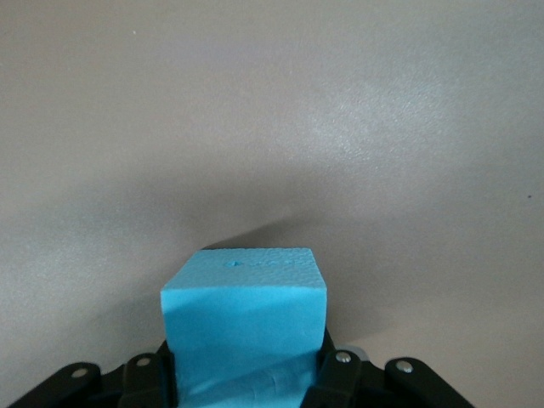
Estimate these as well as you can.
Tell me how far into the scene the cyan block near x=243, y=327 sits, measured from the camera.
[A] 16.5 cm
[B] 11.6 cm
[C] 8.1 cm

[B]

Depth to the point at x=299, y=184, please.
[A] 8.2 cm
[B] 17.2 cm

[B]

What is the direct line distance between the point at x=325, y=391 and the cyan block near x=243, y=327?
[A] 6.9 cm
[B] 3.7 cm

[B]

I need to know: is the point at x=265, y=389 nearer the camera than the point at x=185, y=165 is?
[A] Yes
[B] No

[A]

Of the point at x=325, y=391 and the point at x=278, y=203, which is a longer way from the camera?
[A] the point at x=325, y=391
[B] the point at x=278, y=203

[B]

How far away does the point at x=216, y=91 sit from the point where this was shot?
[A] 33.9 cm
[B] 16.9 cm

[B]

What is the direct line distance between the point at x=216, y=91 and the point at x=265, y=389?
[A] 26.5 cm
[B] 7.2 cm
[C] 13.8 cm
[D] 51.1 cm

[C]

how far away is the point at x=334, y=108 from the camera in this shot
[A] 16.7 cm
[B] 31.1 cm
[C] 9.0 cm

[A]

